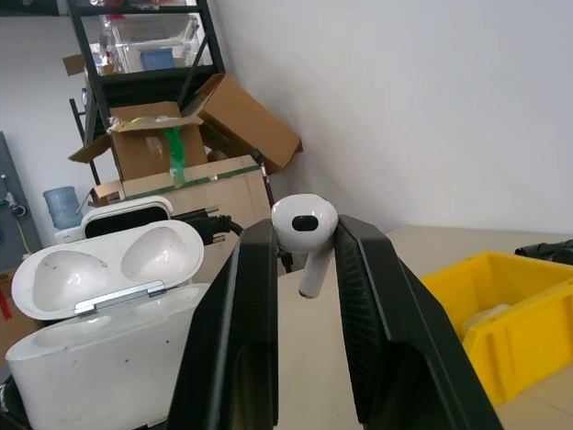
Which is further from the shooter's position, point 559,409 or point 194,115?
point 194,115

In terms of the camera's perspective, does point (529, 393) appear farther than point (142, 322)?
Yes

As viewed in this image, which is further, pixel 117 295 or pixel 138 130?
pixel 138 130

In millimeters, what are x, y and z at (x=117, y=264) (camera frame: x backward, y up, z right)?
(-128, -18, -60)

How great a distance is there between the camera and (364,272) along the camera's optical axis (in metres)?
0.069

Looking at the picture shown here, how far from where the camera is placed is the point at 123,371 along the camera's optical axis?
90 mm

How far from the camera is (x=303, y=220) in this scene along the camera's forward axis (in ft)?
0.318

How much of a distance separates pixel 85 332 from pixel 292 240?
2.26 inches

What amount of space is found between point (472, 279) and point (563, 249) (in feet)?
0.654

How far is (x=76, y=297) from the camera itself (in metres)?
0.108

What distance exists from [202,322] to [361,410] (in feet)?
0.115

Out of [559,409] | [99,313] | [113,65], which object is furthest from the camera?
[113,65]

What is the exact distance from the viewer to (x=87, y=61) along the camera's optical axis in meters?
1.187

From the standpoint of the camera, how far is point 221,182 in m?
1.052

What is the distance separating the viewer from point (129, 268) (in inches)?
5.29

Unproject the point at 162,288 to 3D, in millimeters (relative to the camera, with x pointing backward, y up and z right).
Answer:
(-111, -23, -38)

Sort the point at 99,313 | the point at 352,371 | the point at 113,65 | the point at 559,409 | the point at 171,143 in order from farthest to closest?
the point at 113,65 → the point at 171,143 → the point at 559,409 → the point at 99,313 → the point at 352,371

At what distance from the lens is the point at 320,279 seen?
11.0 cm

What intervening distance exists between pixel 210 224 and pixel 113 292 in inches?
2.47

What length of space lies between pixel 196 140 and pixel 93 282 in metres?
0.985

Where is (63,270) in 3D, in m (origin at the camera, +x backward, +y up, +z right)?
(-0.116, -0.018, -0.072)

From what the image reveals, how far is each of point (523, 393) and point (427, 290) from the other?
0.330 m

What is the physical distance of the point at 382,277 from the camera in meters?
0.068
